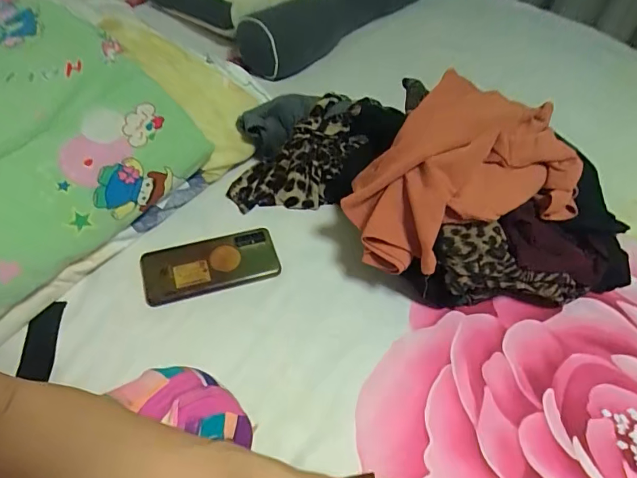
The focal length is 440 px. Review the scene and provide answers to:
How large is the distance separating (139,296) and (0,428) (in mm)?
248

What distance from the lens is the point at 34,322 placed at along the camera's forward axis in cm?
47.5

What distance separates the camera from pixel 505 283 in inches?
19.50

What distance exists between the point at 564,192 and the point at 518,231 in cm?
7.4

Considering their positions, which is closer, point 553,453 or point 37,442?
point 37,442

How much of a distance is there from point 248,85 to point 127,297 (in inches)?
14.43

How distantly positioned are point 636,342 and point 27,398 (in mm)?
610

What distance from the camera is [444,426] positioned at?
449 millimetres

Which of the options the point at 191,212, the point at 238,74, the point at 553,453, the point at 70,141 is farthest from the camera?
the point at 238,74

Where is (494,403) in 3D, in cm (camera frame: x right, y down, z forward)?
(18.6, 17.5, 46.6)

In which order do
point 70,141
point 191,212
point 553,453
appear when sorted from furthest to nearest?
1. point 191,212
2. point 70,141
3. point 553,453

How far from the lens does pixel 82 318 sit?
497 millimetres

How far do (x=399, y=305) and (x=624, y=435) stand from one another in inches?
10.37

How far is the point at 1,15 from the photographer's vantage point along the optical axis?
553 mm

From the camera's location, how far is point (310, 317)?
1.657 ft

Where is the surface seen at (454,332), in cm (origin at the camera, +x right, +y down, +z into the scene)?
(15.9, 10.9, 51.5)

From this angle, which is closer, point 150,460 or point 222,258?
point 150,460

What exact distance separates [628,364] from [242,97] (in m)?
0.58

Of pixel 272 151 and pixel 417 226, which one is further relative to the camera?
pixel 272 151

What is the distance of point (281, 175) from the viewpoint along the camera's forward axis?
0.61 m

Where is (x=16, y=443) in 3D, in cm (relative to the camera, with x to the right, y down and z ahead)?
(-18.3, 12.4, 26.7)

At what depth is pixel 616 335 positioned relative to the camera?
1.718 ft

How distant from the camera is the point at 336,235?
1.917 feet
